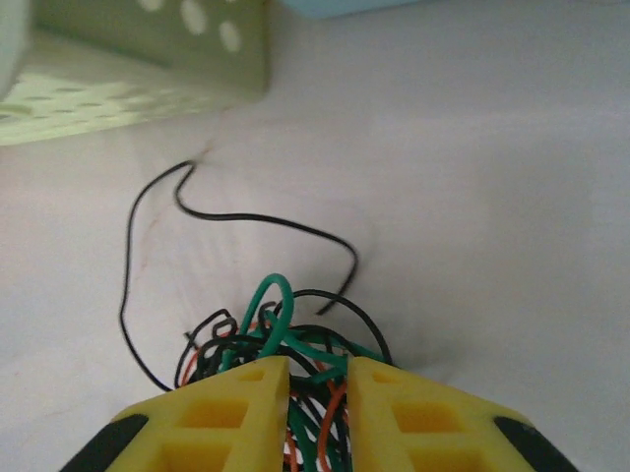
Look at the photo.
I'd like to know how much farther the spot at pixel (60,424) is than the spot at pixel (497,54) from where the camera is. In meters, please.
around 0.125 meters
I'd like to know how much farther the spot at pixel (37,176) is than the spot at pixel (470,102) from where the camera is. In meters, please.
around 0.100 meters
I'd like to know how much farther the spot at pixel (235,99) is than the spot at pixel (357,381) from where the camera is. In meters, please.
around 0.055 meters
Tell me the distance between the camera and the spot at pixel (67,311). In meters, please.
around 0.210 meters
